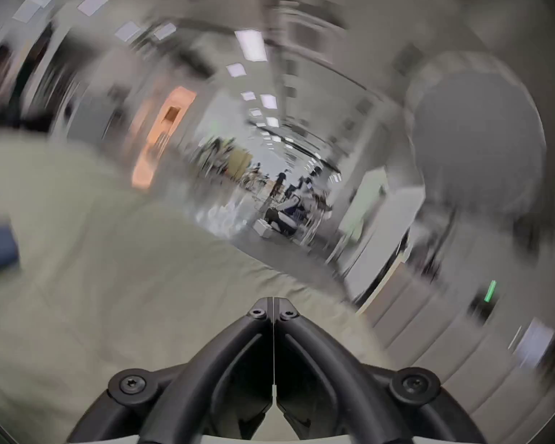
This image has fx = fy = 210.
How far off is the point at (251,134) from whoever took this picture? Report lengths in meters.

4.83

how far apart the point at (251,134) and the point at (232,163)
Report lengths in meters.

0.87

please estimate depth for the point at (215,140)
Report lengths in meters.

4.81

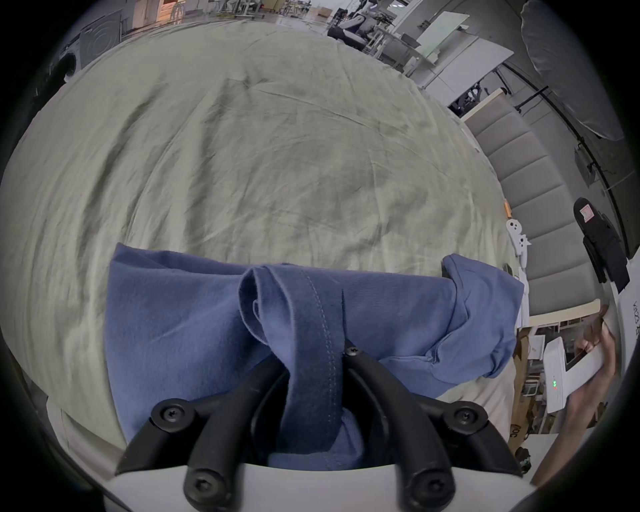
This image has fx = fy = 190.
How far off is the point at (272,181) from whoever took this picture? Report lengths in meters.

0.14

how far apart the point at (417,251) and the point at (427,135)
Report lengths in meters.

0.33

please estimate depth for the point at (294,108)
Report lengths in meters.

0.18

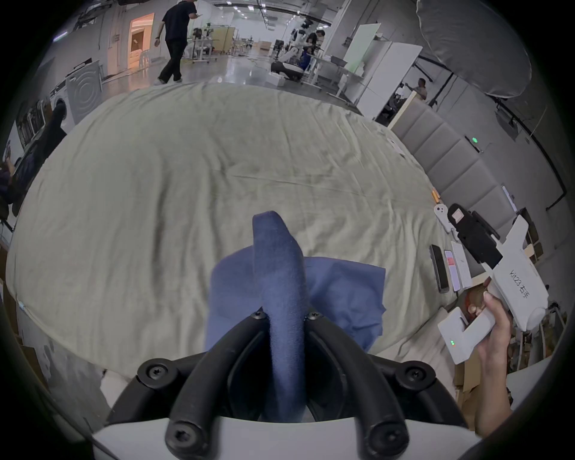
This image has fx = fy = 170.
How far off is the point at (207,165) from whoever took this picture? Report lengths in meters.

0.32

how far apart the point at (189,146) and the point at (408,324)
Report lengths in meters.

0.66

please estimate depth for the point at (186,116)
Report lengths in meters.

0.40

